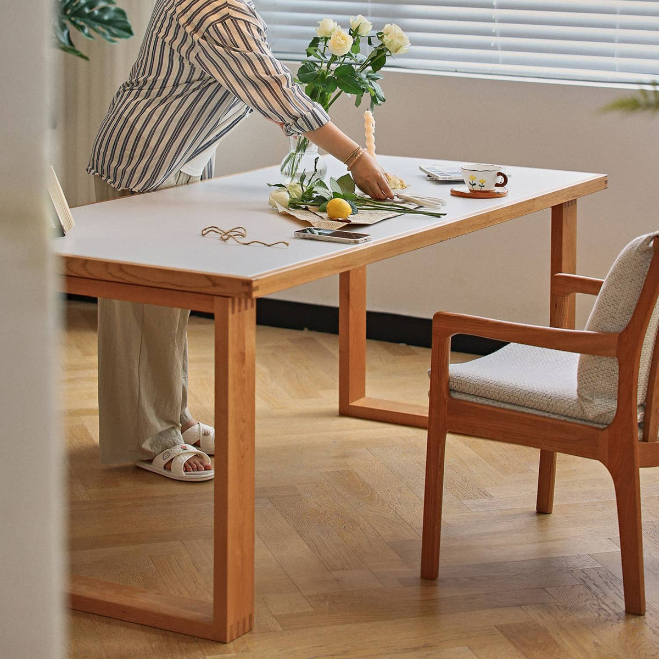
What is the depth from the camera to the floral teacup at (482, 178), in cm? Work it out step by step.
Opposite edges: (462, 177), (507, 177)
Actual size across the view ≈ 10.9 cm
Size in pixels = 507 − 462 = 45 px
Focal length ≈ 1870 px
Distance = focal length × actual size ÷ size in pixels = 1870 × 10.9 ÷ 45 = 453.0 cm
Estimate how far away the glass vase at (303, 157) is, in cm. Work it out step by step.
Opposite edges: (294, 135), (294, 182)
Actual size across the view ≈ 11.5 cm
Size in pixels = 182 − 135 = 47 px
Distance = focal length × actual size ÷ size in pixels = 1870 × 11.5 ÷ 47 = 457.6 cm
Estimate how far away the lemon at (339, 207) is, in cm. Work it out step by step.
Opposite edges: (326, 209), (352, 209)
Actual size across the view ≈ 5.6 cm
Size in pixels = 352 − 326 = 26 px
Distance = focal length × actual size ÷ size in pixels = 1870 × 5.6 ÷ 26 = 402.8 cm
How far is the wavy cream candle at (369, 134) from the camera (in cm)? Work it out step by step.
Opposite edges: (369, 110), (370, 155)
Actual size across the view ≈ 12.3 cm
Size in pixels = √((370 − 369)² + (155 − 110)²) = 45 px
Distance = focal length × actual size ÷ size in pixels = 1870 × 12.3 ÷ 45 = 511.1 cm
